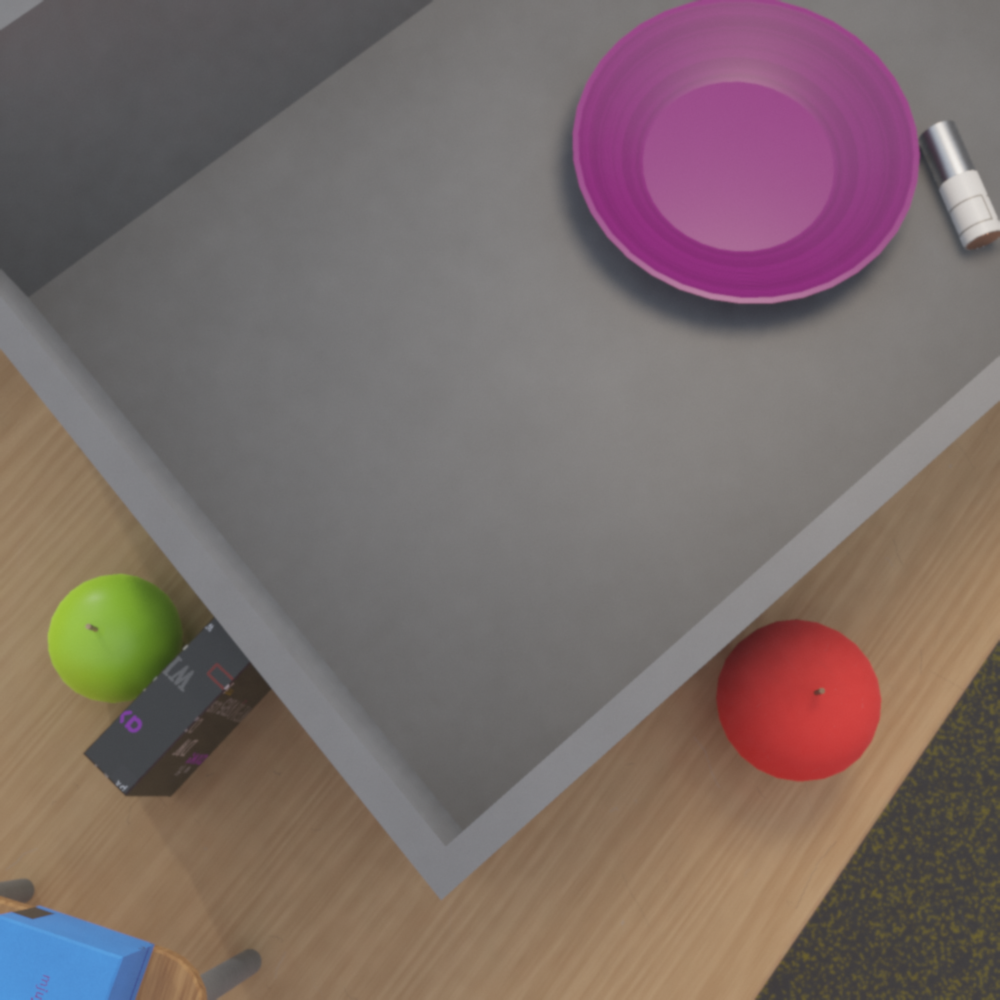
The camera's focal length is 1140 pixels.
Of the surface at (794, 358) and the box at (180, 716), the more remote from the camera is the surface at (794, 358).
The 3D distance between the box at (180, 716) and the plate at (746, 150) comes to 43.0 centimetres.
The battery at (960, 185) has a depth from the camera of 62.1 centimetres.
